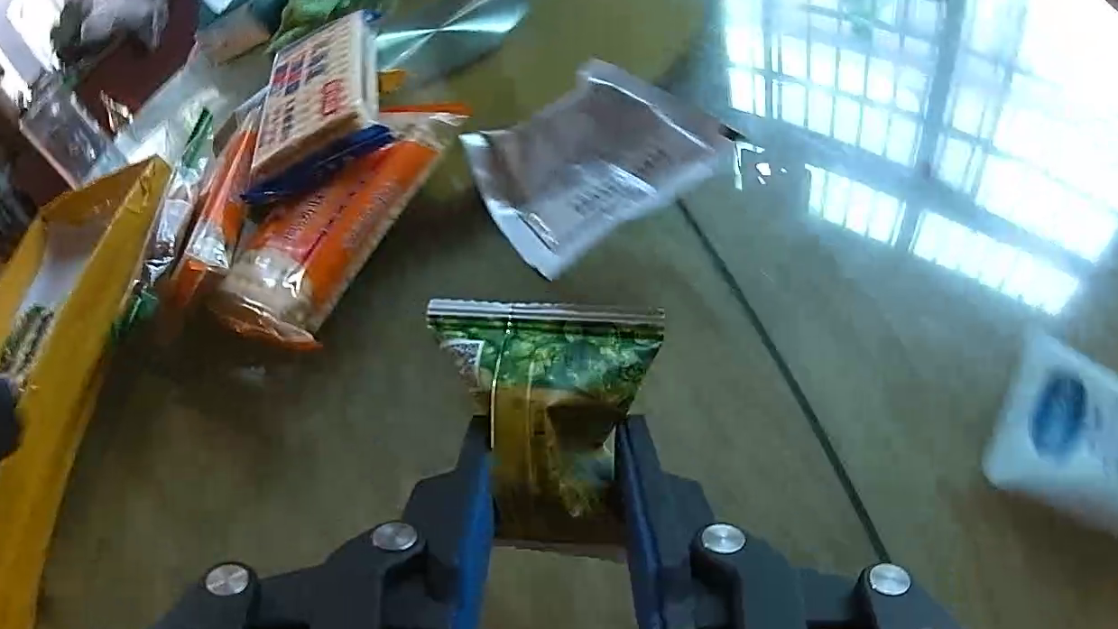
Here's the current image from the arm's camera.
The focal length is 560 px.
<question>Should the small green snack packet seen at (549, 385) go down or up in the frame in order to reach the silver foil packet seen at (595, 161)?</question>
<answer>up</answer>
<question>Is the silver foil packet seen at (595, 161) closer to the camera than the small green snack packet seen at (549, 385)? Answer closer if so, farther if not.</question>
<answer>farther</answer>
